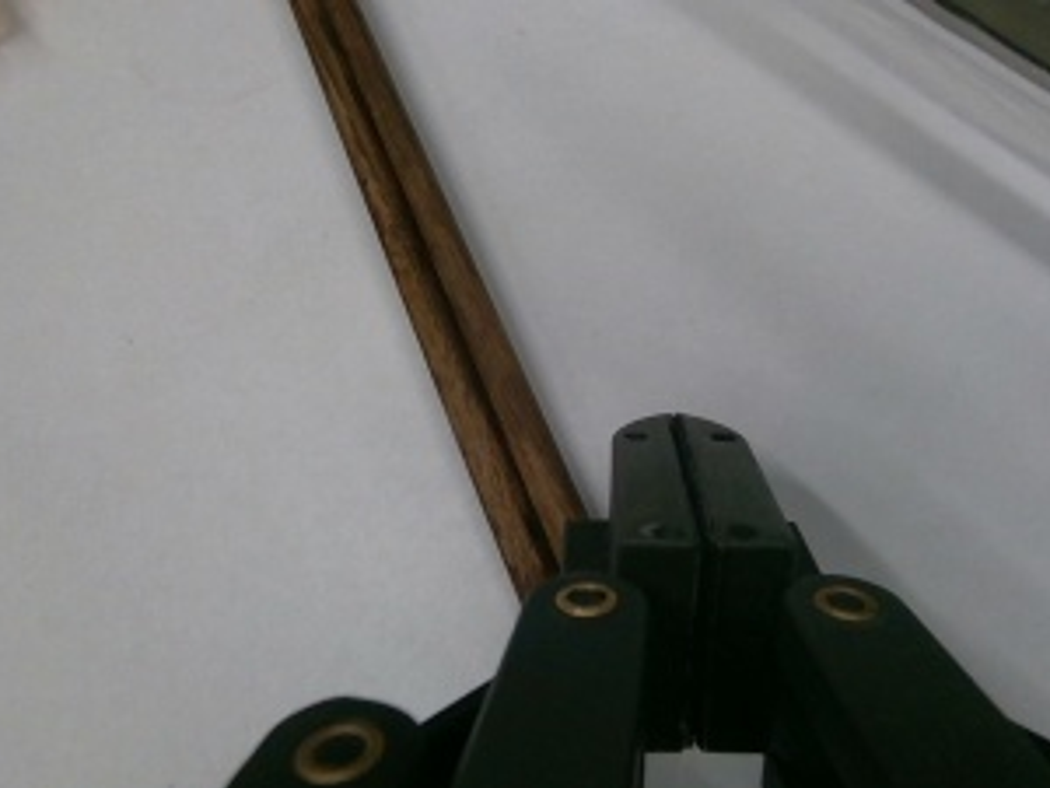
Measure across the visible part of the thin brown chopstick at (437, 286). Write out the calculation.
Physical span: about 1.2 cm
Opposite edges: (405, 299), (474, 273)
Span in the image = sqrt((474 - 405)^2 + (299 - 273)^2) = 74 px
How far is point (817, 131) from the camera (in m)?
0.134
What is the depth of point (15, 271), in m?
0.136
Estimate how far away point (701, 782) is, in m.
0.091
